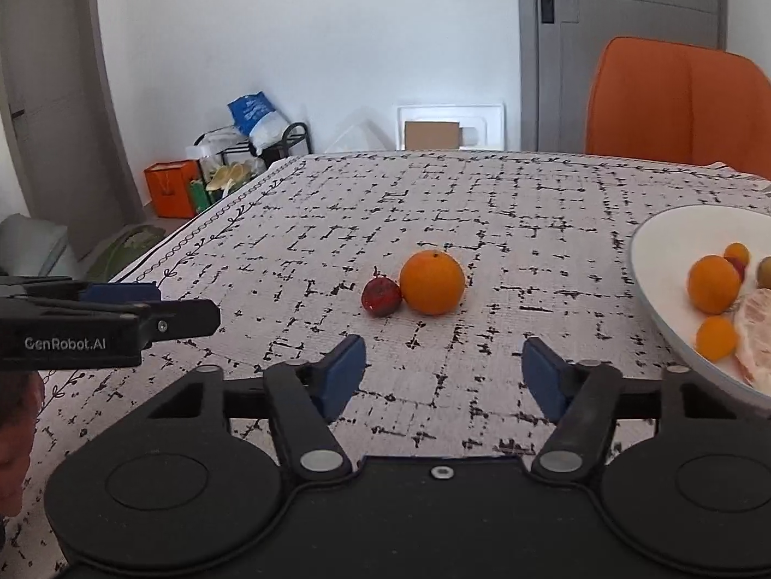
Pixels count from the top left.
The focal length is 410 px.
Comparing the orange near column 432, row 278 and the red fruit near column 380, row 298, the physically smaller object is the red fruit.
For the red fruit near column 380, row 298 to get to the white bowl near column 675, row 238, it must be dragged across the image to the right.
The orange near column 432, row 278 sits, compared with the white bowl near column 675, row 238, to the left in the photo.
